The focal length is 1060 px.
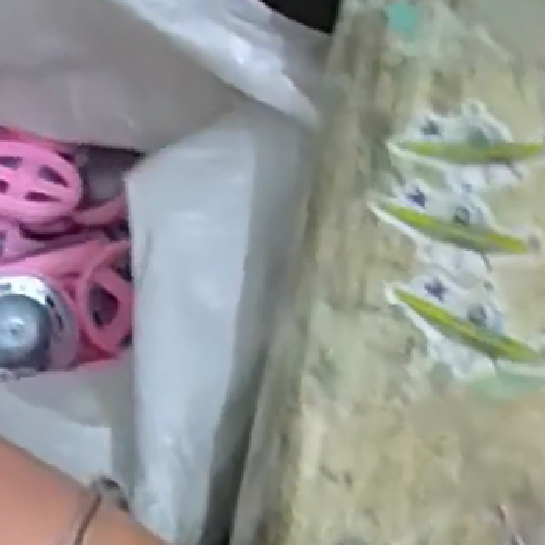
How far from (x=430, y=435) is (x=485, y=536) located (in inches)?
1.40

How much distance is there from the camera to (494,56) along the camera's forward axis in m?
0.385

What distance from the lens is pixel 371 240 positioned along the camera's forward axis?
0.358 meters

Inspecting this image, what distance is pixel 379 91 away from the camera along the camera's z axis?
0.377 metres

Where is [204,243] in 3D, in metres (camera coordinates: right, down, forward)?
(-0.025, -0.011, 0.405)

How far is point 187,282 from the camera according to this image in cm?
39.4

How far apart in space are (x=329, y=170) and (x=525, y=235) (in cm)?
7.2

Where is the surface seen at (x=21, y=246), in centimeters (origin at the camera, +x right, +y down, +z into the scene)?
(-14.5, -1.5, 62.8)

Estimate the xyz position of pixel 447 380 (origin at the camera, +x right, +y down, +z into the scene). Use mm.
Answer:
(58, 35, 344)

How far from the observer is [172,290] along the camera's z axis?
0.392m

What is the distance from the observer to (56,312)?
0.561 metres

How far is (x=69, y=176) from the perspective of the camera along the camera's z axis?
63.3 centimetres

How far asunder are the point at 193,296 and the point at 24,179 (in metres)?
0.262

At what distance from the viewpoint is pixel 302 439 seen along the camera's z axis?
1.108 ft

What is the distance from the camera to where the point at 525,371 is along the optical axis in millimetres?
344

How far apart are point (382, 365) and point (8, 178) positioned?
339mm
